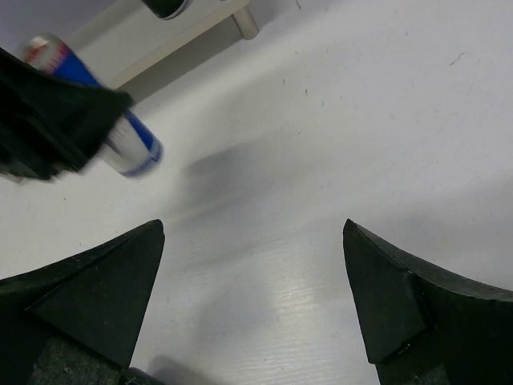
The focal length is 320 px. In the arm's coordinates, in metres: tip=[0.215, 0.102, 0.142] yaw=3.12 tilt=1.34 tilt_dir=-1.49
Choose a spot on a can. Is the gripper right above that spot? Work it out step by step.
Can: pixel (132, 150)
Where the gripper would land: (326, 279)
Error right in the image ≈ -0.134 m
Error up in the image ≈ 0.099 m
Image right, in the arm's axes = (cos(yaw), sin(yaw)) = (cos(3.12), sin(3.12)) = (-1.000, 0.022)
Image up, in the arm's axes = (-sin(yaw), cos(yaw)) = (-0.022, -1.000)
Move = error right × image right + error up × image up = -0.134 × (-1.000, 0.022) + 0.099 × (-0.022, -1.000) = (0.132, -0.102) m
New position = tip + move = (0.215, 0.102) + (0.132, -0.102) = (0.347, 0.000) m
Distance to move = √(0.132² + (-0.102)²) = 0.167 m
Lined up (within 0.02 m)? 0.167 ≥ 0.02, so no
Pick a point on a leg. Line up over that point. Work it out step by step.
Leg: pixel (243, 18)
Where the gripper would land: (326, 279)
Error right in the image ≈ -0.076 m
Error up in the image ≈ 0.336 m
Image right, in the arm's axes = (cos(yaw), sin(yaw)) = (cos(3.12), sin(3.12)) = (-1.000, 0.022)
Image up, in the arm's axes = (-sin(yaw), cos(yaw)) = (-0.022, -1.000)
Move = error right × image right + error up × image up = -0.076 × (-1.000, 0.022) + 0.336 × (-0.022, -1.000) = (0.069, -0.338) m
New position = tip + move = (0.215, 0.102) + (0.069, -0.338) = (0.284, -0.236) m
Distance to move = √(0.069² + (-0.338)²) = 0.345 m
Lined up already (within 0.02 m)? 0.345 ≥ 0.02, so no
